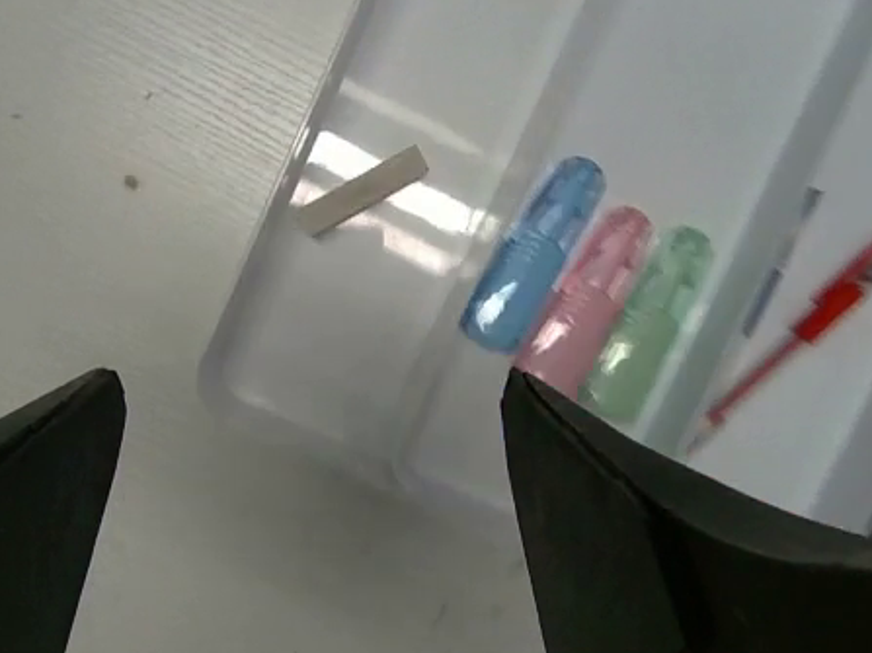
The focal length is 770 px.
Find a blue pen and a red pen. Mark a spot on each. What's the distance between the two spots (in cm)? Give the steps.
Blue pen: at (514, 287), depth ≈ 30.9 cm
Red pen: at (865, 271), depth ≈ 31.6 cm
Offset in the image plane ≈ 14.9 cm
Depth offset = 31.6 − 30.9 = 0.7 cm
Straight-line distance = √(offset in the image plane² + depth offset²) = √(14.9² + 0.7²) = 14.9 cm
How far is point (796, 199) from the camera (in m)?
0.30
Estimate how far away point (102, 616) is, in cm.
33.5
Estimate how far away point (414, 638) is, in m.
0.34
